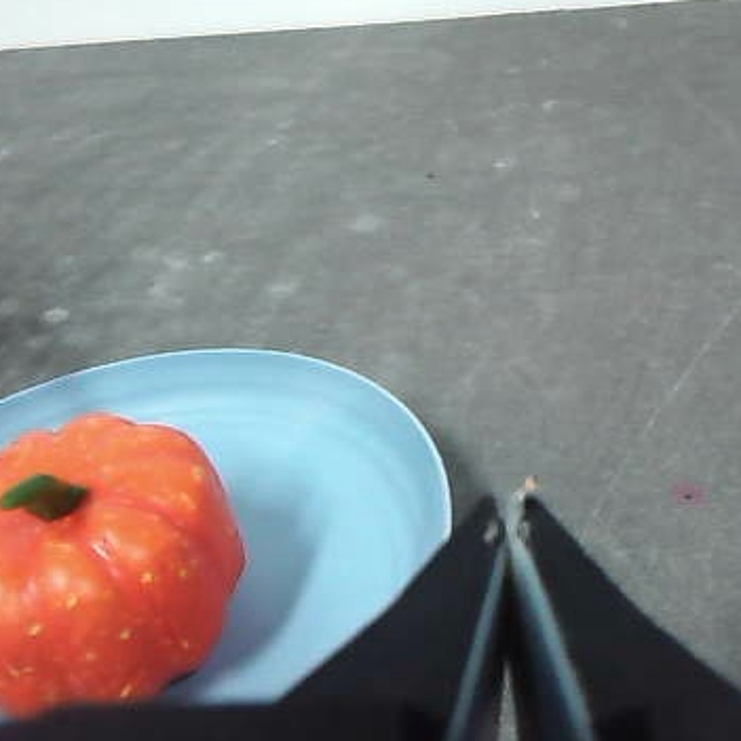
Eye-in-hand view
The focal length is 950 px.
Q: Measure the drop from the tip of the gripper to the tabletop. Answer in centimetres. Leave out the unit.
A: 11.7
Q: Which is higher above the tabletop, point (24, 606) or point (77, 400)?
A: point (24, 606)
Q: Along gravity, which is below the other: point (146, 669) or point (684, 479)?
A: point (684, 479)
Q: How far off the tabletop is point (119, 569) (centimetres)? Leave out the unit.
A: 5.1
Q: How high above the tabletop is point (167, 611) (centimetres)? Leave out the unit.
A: 3.9
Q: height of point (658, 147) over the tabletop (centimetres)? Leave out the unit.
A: 0.0
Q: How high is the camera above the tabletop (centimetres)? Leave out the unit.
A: 21.4
